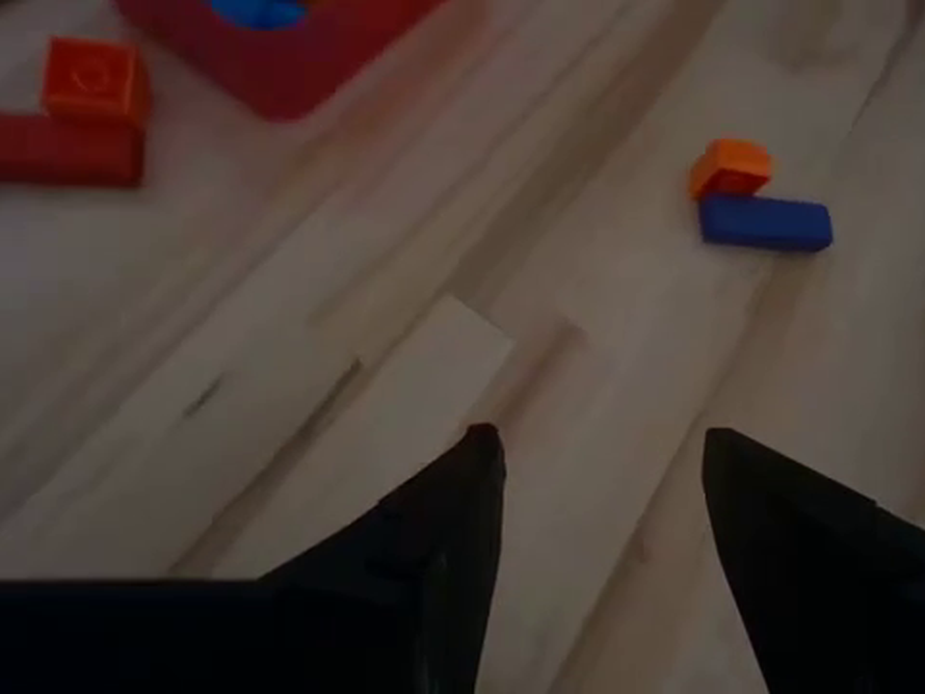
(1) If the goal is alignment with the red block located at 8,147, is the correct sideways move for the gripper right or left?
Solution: left
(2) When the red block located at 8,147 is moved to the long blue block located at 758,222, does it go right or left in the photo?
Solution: right
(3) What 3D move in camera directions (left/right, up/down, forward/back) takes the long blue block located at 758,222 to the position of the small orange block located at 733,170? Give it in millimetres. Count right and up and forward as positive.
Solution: (-17, +24, -13)
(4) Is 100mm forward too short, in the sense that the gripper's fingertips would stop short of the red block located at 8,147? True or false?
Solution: True
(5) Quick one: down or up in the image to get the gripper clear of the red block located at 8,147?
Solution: down
